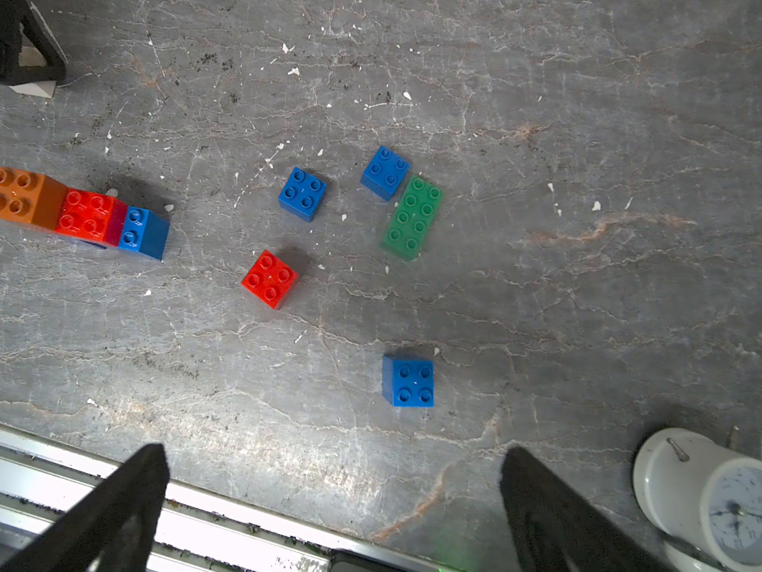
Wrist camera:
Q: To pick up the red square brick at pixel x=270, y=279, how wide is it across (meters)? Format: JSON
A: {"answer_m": 0.032}
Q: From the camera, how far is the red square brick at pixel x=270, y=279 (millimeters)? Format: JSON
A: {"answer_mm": 264}
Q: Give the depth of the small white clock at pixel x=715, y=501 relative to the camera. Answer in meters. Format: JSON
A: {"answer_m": 0.251}
